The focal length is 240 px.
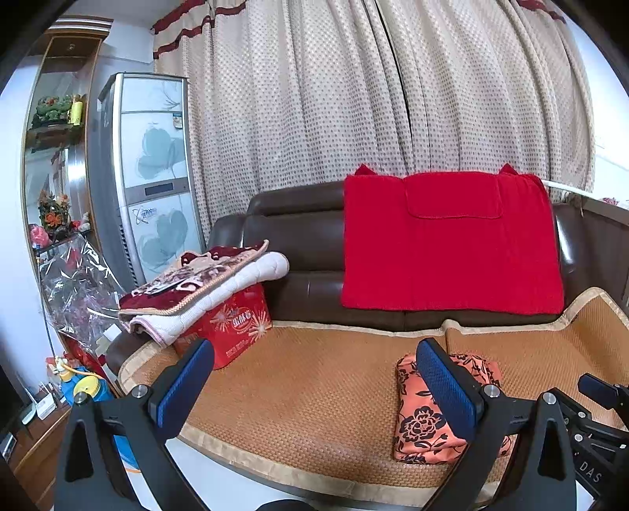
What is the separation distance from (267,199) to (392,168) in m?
0.596

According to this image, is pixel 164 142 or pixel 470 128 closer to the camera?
pixel 470 128

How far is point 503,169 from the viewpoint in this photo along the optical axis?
825mm

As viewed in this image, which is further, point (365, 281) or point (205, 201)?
point (205, 201)

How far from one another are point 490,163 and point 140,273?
1.823 meters

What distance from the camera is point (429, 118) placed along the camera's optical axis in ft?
2.799

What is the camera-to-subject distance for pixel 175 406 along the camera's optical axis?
73 mm

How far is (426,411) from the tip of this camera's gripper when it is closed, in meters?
0.368

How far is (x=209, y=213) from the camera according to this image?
1.380m

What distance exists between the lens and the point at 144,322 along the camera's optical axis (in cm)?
46.4

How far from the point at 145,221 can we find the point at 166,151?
0.409 metres

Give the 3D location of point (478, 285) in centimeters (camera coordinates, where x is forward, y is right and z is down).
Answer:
(67.4, 54.6, 5.2)

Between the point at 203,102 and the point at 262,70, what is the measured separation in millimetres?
413

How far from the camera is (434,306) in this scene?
71.9 centimetres

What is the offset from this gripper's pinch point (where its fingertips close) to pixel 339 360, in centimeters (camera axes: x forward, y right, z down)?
(48.3, 6.8, 20.8)

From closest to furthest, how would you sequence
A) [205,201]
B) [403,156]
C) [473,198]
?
[473,198], [403,156], [205,201]

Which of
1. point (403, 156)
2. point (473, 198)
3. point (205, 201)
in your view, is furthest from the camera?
point (205, 201)

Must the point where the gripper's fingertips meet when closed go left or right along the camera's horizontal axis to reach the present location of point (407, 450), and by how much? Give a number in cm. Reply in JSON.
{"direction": "right", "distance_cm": 15.3}

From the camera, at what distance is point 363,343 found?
674 millimetres

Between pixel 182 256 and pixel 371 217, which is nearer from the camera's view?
pixel 371 217

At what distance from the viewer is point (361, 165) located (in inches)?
40.66

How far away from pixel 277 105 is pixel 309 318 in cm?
105.5

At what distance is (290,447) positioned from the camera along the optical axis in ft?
1.267

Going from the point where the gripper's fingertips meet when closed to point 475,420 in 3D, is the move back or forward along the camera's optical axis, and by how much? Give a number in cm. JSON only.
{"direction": "back", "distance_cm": 7.2}

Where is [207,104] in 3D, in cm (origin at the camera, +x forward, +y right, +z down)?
(109.5, -63.5, -98.3)

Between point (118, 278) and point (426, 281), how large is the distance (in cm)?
142.1

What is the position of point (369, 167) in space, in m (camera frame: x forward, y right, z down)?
(1.036, 0.255, -0.475)
